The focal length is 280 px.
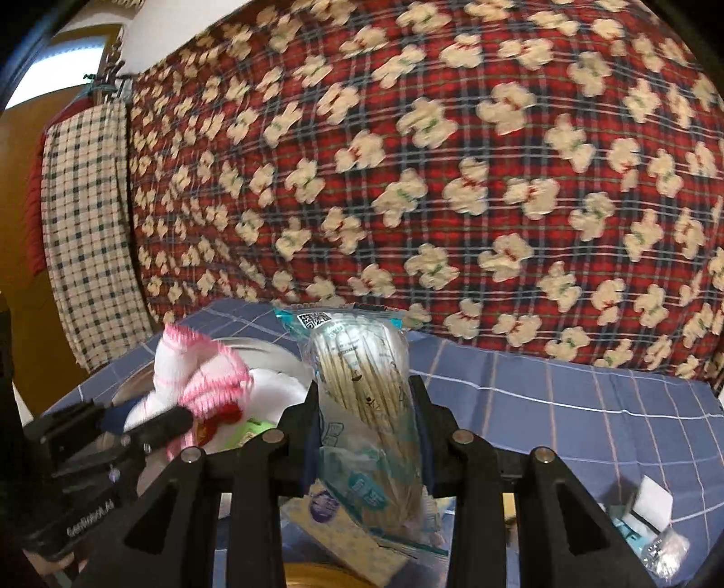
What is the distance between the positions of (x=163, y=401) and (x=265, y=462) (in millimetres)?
115

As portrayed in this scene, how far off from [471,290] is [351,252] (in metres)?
0.195

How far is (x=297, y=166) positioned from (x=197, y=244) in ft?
1.426

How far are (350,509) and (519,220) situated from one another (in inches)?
14.52

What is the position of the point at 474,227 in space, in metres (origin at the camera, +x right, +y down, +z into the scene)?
(0.148, -0.115, 0.345)

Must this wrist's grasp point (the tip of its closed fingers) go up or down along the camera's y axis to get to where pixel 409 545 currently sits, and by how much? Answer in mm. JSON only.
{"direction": "down", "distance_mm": 50}

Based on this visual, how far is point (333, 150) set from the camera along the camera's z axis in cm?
36.4

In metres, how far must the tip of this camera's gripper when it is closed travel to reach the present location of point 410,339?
0.326

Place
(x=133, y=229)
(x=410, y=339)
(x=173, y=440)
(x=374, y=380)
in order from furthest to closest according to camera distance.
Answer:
1. (x=133, y=229)
2. (x=410, y=339)
3. (x=173, y=440)
4. (x=374, y=380)

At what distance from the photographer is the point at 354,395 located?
0.096 meters

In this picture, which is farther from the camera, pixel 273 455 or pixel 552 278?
pixel 552 278

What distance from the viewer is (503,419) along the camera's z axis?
28.6cm

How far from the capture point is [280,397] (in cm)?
32.2

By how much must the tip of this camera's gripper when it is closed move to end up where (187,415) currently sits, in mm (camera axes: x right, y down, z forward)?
(-107, 26, 3)

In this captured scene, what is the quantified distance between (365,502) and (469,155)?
369 millimetres

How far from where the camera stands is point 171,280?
2.456 ft

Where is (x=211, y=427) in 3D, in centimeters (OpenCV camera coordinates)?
(-17.7, 13.4, 26.5)

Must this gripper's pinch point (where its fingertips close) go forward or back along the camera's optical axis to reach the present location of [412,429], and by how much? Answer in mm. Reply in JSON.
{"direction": "back", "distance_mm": 38}

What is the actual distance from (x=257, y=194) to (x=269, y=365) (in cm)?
30.9

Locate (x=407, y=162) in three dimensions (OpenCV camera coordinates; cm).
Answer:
(5.7, -20.0, 33.2)

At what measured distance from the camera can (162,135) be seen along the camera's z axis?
49.4cm

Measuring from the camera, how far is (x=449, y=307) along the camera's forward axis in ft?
1.387

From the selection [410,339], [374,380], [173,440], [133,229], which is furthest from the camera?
[133,229]

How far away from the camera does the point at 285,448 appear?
0.073 metres

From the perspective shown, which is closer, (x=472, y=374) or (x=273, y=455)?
(x=273, y=455)

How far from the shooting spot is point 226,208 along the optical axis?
49.9 cm

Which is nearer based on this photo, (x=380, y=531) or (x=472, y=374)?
(x=380, y=531)
